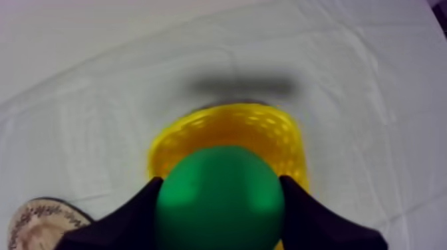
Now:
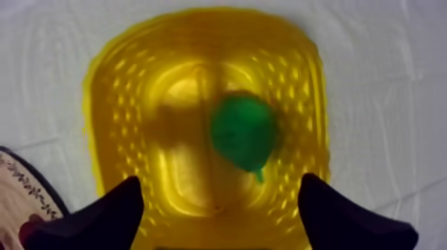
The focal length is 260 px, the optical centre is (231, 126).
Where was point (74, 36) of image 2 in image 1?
[120, 115]
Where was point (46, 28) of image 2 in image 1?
[95, 106]
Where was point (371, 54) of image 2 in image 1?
[348, 111]
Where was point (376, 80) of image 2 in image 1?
[354, 130]
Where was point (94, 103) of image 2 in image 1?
[154, 169]
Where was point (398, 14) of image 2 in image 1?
[369, 73]
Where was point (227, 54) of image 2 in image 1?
[238, 127]
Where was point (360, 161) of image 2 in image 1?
[347, 195]
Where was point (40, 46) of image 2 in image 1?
[91, 120]
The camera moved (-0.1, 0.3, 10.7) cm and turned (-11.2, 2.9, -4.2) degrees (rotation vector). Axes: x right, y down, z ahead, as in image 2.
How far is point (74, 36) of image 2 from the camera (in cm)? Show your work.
In image 1: (120, 115)
Lens distortion: too large to triangulate
Depth: about 25.8 cm
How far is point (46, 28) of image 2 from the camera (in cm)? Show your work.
In image 1: (95, 106)
Lens distortion: too large to triangulate
Depth: about 25.2 cm
